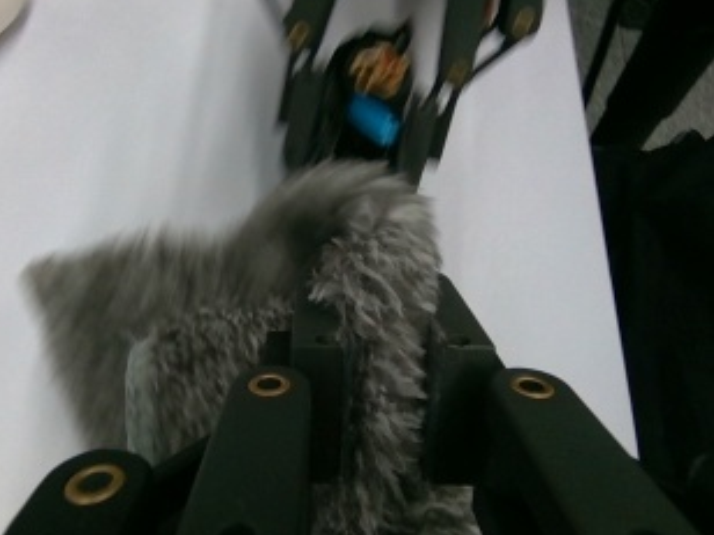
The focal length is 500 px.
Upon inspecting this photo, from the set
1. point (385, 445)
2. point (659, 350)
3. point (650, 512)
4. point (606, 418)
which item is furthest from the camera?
point (659, 350)

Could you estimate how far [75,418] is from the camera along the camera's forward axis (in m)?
0.17

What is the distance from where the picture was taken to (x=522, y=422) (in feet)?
0.22

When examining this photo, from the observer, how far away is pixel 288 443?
6.0 cm

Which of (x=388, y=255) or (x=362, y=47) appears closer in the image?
(x=388, y=255)

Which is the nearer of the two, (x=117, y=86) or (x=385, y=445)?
(x=385, y=445)

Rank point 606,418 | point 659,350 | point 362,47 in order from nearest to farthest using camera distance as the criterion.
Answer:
point 362,47 → point 606,418 → point 659,350

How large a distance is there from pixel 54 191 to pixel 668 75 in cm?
45.6

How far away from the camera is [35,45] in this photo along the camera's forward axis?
220 millimetres

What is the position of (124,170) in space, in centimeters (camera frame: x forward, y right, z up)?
(20.5, -9.8, 4.1)

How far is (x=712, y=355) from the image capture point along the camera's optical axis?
10.56 inches

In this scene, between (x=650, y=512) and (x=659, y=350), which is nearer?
(x=650, y=512)

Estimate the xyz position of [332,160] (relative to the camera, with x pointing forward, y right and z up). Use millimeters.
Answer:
(166, -8, 35)

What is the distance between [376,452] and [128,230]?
0.509 feet

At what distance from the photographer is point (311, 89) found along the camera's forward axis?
15.9 centimetres

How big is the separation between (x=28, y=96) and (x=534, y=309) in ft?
0.77

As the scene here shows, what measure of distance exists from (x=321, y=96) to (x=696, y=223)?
23.9 cm

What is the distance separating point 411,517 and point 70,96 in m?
0.22

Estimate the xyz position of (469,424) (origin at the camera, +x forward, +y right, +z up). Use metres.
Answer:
(0.080, 0.018, -0.025)

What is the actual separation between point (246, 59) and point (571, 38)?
0.16 meters

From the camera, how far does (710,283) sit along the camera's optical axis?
278 mm

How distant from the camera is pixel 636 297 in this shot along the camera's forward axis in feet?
0.94

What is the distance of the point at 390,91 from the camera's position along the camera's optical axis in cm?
15.2
